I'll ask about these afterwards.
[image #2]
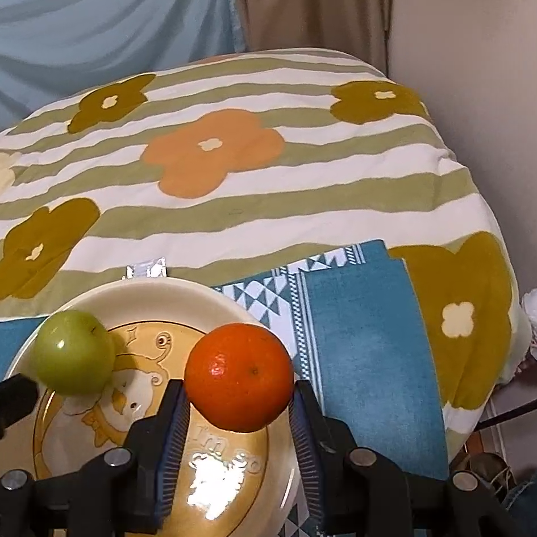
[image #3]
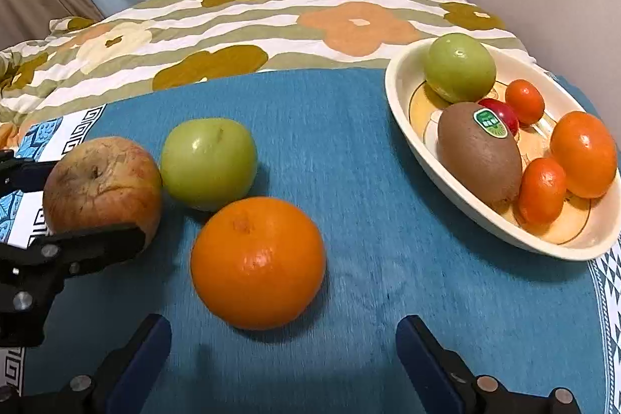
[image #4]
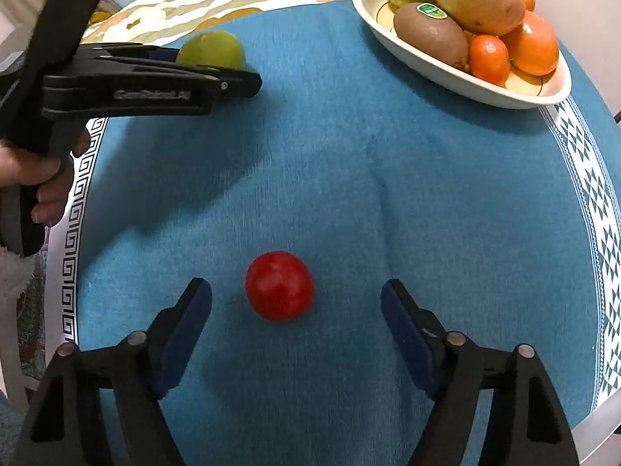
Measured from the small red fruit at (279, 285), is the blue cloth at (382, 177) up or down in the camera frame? up
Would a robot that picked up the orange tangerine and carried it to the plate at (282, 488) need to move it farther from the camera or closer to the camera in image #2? farther
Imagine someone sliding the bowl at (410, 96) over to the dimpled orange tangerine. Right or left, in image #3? left
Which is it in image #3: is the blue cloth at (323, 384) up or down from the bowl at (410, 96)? down
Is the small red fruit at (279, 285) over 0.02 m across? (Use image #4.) yep
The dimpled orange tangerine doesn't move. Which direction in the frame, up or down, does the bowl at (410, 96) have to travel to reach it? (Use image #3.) down
